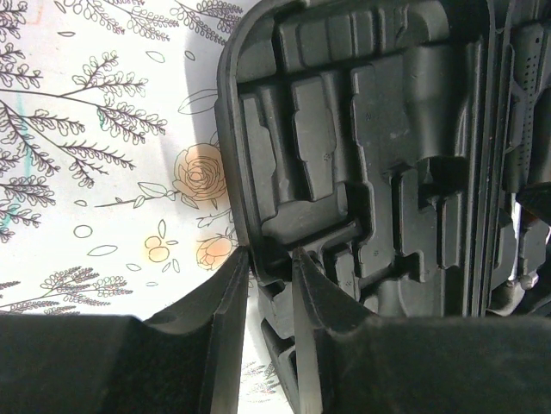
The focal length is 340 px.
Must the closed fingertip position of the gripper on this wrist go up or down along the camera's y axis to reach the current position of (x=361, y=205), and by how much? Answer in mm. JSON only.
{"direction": "up", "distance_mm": 22}

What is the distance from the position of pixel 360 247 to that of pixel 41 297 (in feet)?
0.47

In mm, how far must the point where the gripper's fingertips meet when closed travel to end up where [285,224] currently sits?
15

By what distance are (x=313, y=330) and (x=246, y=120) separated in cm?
8.3

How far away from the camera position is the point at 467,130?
0.18m

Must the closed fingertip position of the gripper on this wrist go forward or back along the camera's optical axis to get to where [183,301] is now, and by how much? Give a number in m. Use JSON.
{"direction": "back", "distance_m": 0.063}

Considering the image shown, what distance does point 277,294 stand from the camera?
0.15 m

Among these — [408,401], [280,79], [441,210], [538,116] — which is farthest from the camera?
[538,116]

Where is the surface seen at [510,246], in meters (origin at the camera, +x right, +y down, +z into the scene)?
(0.169, 0.025, 0.240)

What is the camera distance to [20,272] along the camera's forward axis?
12.7cm

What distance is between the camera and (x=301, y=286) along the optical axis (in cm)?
9.9

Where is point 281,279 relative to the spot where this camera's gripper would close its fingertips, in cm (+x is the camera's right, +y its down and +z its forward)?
(0.5, 1.2, 0.1)

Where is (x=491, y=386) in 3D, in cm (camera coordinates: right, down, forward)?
(1.9, 1.6, 3.0)

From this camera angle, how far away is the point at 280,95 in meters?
0.13

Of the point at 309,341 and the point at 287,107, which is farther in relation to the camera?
the point at 287,107

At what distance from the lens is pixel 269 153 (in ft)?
0.44

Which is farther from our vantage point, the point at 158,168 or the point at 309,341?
the point at 158,168

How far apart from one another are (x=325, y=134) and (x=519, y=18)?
155 millimetres

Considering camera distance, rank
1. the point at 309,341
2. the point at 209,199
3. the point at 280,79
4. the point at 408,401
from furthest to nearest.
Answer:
the point at 209,199 > the point at 280,79 > the point at 309,341 > the point at 408,401

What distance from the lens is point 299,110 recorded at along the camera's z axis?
0.431 feet

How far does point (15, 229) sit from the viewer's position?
0.402ft

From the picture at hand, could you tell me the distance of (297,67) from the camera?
13.1cm

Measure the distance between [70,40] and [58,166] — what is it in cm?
4.5

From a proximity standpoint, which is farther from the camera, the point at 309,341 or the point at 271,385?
the point at 271,385

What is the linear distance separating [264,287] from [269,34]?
10.4cm

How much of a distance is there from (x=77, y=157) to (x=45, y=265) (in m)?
0.04

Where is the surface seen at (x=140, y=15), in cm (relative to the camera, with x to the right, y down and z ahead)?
(-5.0, -7.2, 12.1)
